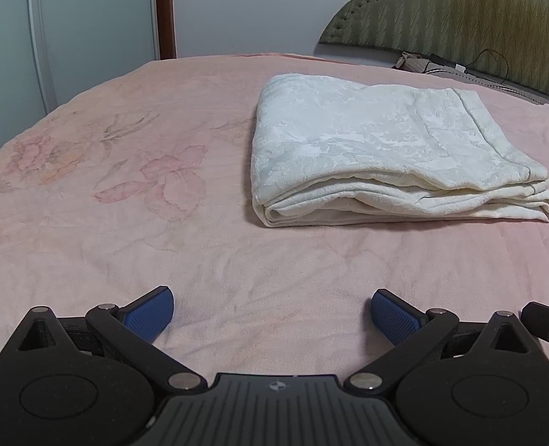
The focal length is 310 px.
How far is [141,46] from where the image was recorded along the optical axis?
111.9 centimetres

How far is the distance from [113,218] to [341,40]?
1376 mm

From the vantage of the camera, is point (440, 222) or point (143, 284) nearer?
point (143, 284)

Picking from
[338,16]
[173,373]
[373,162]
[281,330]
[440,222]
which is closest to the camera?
[173,373]

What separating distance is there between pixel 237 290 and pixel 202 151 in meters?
0.153

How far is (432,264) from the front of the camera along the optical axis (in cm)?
16.7

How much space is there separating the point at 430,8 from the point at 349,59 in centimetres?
49.1

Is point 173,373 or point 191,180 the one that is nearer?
point 173,373

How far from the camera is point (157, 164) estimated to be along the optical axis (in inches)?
9.62

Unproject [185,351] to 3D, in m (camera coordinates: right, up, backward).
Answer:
(-0.039, -0.057, -0.125)

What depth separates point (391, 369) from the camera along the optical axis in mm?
65

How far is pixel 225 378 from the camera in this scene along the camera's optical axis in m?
0.064

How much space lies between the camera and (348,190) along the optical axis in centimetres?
17.2

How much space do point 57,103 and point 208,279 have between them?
0.914 meters

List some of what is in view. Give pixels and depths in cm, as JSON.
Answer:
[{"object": "pink bedspread", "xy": [114, 231], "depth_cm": 18.1}, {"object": "pants", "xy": [388, 156], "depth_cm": 18.3}]

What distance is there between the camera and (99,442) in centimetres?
3.9

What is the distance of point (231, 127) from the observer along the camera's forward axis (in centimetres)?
30.6

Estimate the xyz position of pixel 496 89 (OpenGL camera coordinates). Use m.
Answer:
(0.925, 0.555, -0.951)
